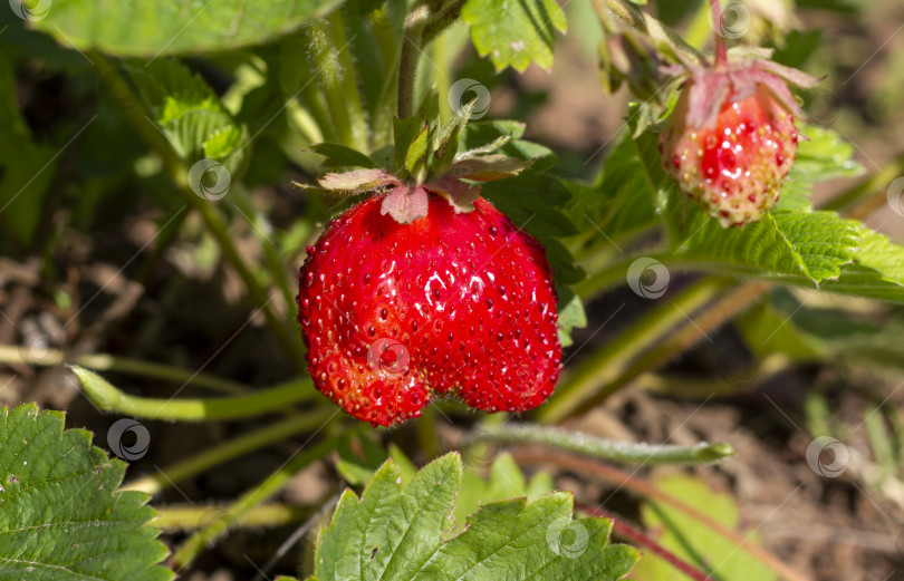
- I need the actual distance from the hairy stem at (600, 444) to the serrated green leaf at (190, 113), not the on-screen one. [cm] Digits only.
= 10.4
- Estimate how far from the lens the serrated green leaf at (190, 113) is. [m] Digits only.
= 0.258
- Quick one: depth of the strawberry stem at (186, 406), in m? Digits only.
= 0.262
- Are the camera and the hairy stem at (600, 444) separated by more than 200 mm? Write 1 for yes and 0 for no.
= 1
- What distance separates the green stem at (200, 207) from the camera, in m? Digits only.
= 0.284
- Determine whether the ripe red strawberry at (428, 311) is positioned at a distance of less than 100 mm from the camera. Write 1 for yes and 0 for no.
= 0
